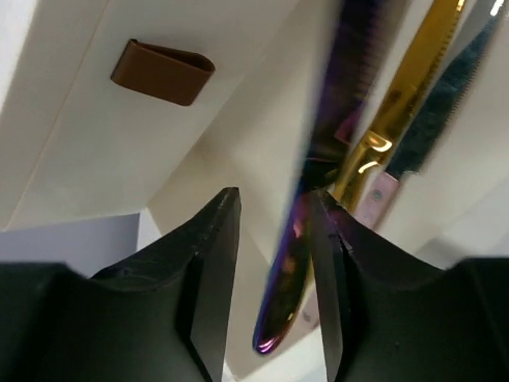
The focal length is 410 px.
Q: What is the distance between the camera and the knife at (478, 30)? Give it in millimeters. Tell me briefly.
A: Roughly 194 millimetres from the viewpoint.
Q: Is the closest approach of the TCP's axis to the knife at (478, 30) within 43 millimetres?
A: no
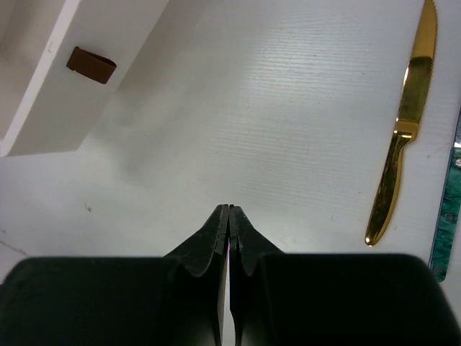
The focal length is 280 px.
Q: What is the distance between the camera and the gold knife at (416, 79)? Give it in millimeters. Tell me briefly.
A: Roughly 237 millimetres from the viewpoint.
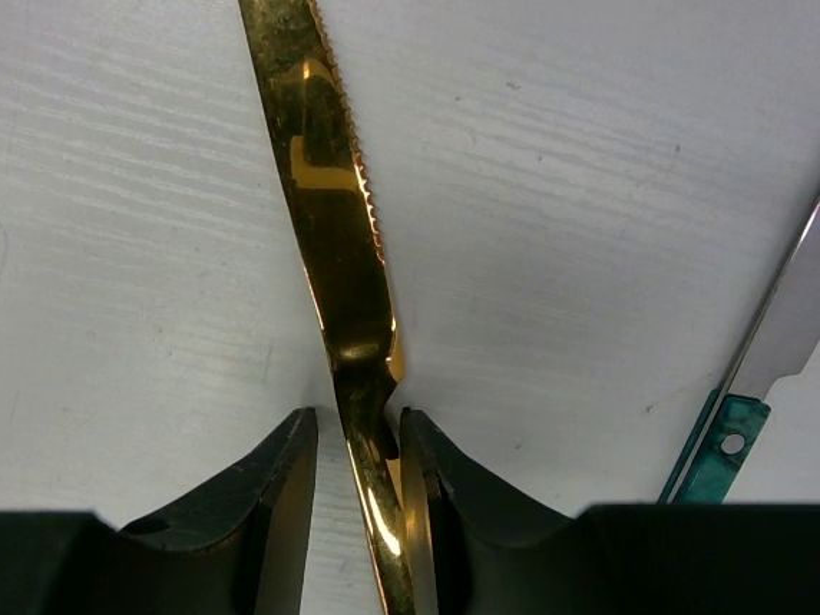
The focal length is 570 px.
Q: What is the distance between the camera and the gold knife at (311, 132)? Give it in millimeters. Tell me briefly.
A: Roughly 121 millimetres from the viewpoint.
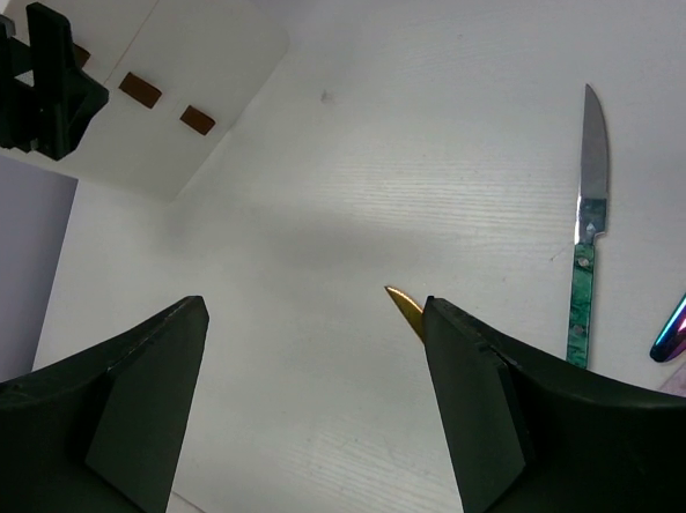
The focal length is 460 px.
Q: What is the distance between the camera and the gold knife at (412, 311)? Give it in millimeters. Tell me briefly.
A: Roughly 371 millimetres from the viewpoint.
